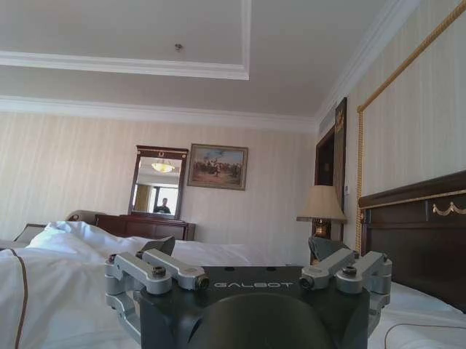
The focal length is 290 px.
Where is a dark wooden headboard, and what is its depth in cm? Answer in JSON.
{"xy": [423, 240], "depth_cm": 133.0}
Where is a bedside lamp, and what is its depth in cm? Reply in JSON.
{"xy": [322, 209], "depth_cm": 237.7}
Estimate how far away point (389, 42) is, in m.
1.960
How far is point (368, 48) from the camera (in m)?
2.295
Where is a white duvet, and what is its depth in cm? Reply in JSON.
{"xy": [68, 315], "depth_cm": 49.6}
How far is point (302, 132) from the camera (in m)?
3.952
